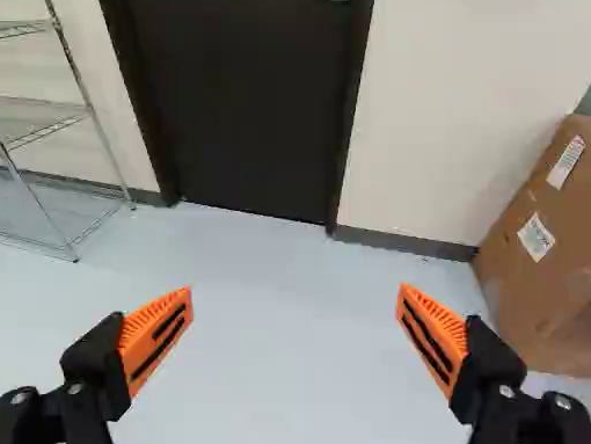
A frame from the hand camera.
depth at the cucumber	cucumber not found
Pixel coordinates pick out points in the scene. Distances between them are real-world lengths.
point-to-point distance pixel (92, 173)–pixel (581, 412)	190.4 centimeters
